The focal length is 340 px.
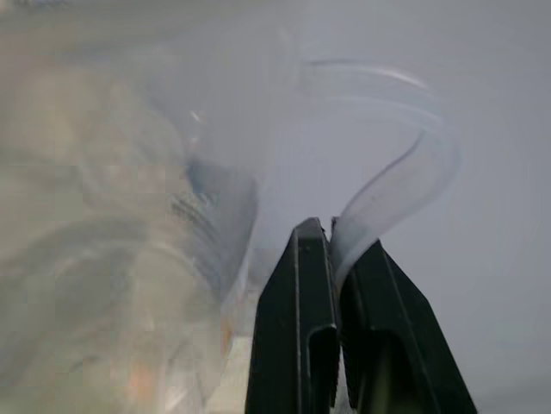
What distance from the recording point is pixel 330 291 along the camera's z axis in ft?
0.214

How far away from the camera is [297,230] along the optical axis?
3.19 inches

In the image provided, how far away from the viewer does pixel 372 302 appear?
0.210ft

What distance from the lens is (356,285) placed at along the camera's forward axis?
67 millimetres

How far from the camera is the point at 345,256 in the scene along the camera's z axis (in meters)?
0.073

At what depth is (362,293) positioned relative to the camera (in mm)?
66

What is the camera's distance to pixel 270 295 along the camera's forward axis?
6.6 centimetres

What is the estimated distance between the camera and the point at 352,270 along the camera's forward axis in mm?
70

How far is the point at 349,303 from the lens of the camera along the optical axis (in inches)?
2.67
